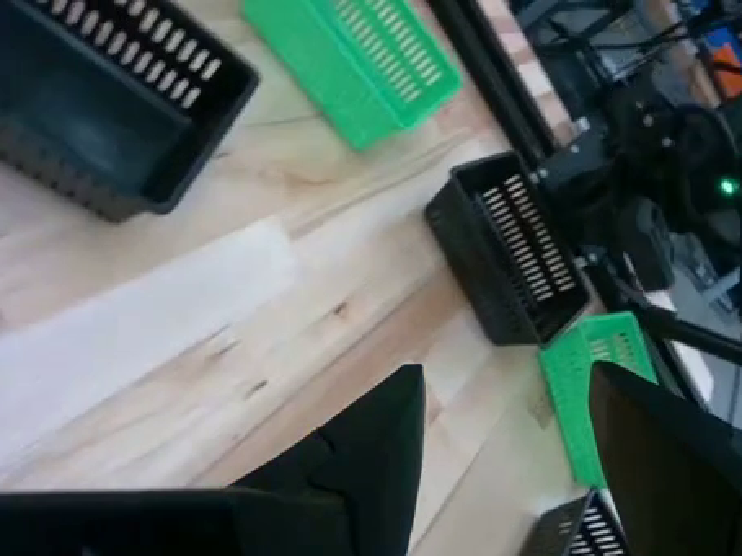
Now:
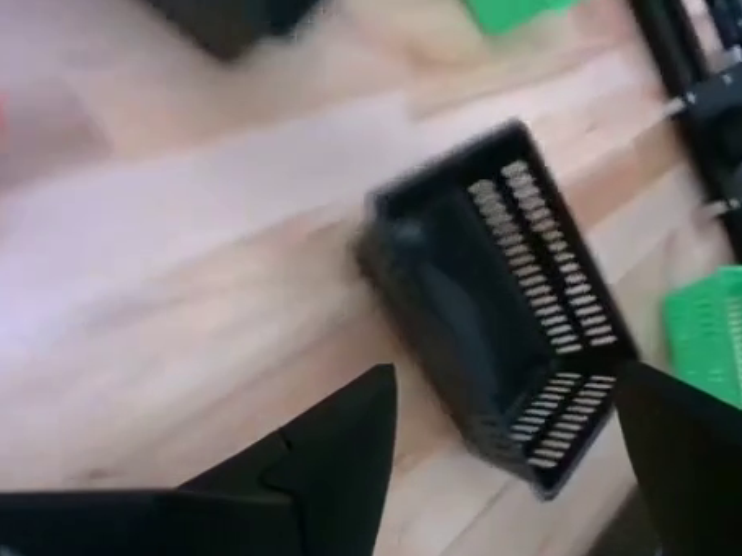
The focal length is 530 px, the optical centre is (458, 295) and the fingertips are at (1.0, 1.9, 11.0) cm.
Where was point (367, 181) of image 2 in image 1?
[255, 299]
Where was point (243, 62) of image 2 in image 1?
[130, 223]
